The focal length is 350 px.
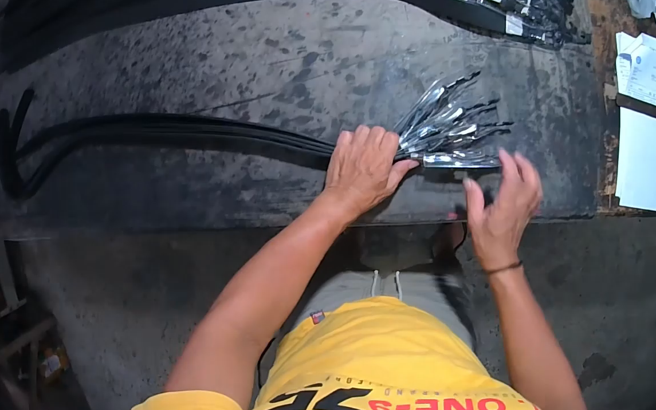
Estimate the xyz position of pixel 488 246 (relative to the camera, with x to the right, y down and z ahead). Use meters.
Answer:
(0.199, 0.051, 0.403)

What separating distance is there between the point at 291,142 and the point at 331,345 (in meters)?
0.307

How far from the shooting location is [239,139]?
541 mm

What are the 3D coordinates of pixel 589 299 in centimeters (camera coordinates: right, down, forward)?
(121.3, 42.9, 126.4)

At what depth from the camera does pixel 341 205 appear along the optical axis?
0.449 m

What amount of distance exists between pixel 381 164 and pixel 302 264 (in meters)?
0.163

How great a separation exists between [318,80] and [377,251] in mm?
913

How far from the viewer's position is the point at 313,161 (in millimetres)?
535

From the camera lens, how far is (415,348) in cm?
31.3

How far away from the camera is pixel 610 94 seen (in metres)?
0.431

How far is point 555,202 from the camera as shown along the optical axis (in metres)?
0.475

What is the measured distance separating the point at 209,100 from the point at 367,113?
0.258 m

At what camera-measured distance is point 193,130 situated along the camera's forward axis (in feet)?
1.828

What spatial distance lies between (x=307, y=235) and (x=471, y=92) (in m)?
0.319

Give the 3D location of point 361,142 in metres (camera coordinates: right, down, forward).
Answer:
(0.044, -0.083, 0.460)

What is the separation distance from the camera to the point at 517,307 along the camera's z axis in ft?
1.226

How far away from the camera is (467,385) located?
0.259 meters
